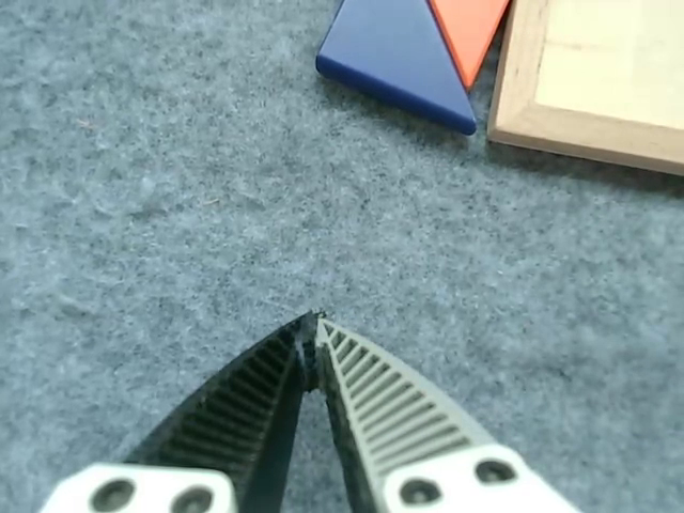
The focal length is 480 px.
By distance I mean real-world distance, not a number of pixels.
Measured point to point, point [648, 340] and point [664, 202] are 4 centimetres apart.
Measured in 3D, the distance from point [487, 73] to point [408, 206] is 4 centimetres.
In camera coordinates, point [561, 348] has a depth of 13 centimetres.
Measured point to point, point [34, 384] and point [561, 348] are 14 centimetres apart.
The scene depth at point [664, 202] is 13 centimetres.
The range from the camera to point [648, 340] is 13 centimetres.
